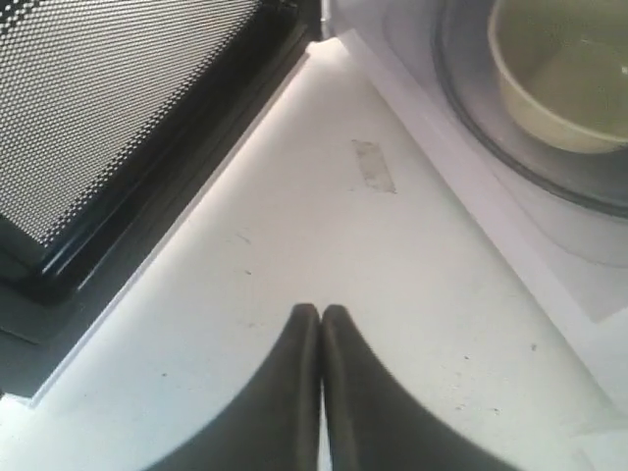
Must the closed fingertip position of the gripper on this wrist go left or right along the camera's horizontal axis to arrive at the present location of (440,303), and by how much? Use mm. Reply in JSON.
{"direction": "right", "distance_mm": 87}

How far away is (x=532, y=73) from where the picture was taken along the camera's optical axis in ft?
1.170

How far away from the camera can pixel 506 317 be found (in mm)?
328

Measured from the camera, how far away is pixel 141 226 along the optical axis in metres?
0.319

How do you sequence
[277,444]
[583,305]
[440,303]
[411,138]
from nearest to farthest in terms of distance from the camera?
1. [277,444]
2. [583,305]
3. [440,303]
4. [411,138]

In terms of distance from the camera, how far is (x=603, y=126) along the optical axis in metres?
0.334

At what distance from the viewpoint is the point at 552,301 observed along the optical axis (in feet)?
0.952

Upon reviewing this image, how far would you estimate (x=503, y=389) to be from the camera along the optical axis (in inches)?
12.04

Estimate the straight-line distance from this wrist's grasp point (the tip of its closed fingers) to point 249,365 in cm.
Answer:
20.0

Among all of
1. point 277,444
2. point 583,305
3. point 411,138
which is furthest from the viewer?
point 411,138

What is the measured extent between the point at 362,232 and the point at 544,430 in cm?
16.8

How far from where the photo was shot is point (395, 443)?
0.065 m

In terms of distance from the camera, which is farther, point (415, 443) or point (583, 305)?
point (583, 305)

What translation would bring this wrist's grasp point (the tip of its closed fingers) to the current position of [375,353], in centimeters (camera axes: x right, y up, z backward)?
(4.1, -5.7, -19.2)

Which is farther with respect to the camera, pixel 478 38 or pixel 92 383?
pixel 478 38

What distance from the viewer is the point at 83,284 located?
0.293 meters

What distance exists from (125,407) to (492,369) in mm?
228

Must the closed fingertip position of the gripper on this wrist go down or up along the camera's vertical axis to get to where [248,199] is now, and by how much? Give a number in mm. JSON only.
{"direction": "up", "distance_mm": 44}

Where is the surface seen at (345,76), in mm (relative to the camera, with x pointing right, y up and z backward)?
(29, 123, -427)

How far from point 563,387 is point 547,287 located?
0.229 ft

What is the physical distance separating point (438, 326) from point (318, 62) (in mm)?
251

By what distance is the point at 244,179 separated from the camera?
373mm

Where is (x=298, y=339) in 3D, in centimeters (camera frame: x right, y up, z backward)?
(-0.3, -2.5, -9.7)

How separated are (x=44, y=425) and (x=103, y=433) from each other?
0.035m

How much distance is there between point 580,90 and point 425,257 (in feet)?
0.536

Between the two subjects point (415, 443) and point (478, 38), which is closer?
point (415, 443)

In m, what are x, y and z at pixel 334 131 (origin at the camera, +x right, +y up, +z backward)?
(0.018, 0.069, -0.399)
